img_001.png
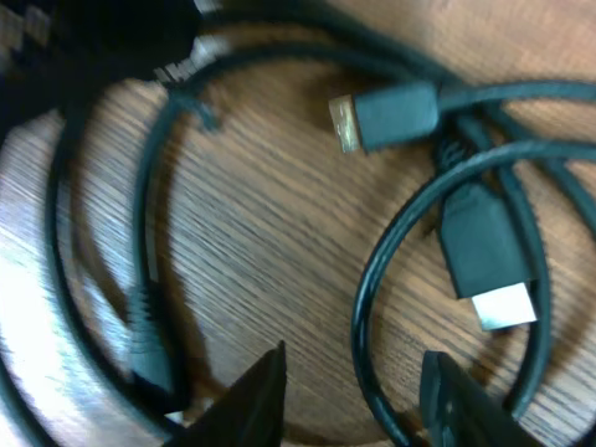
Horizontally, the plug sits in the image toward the right.
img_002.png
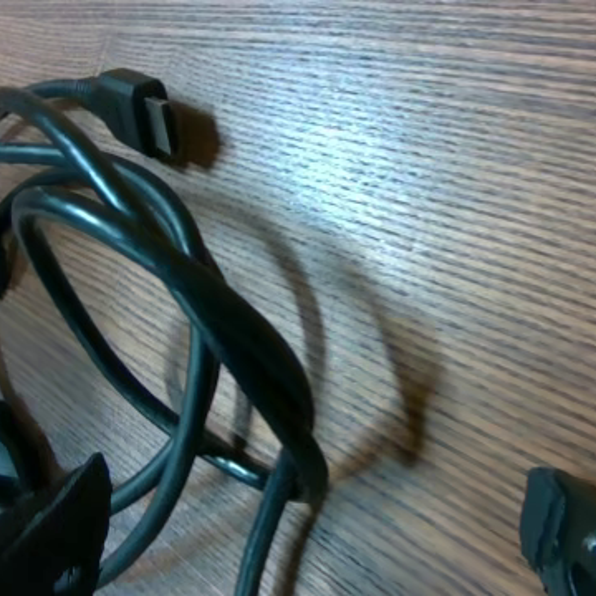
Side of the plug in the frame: left.
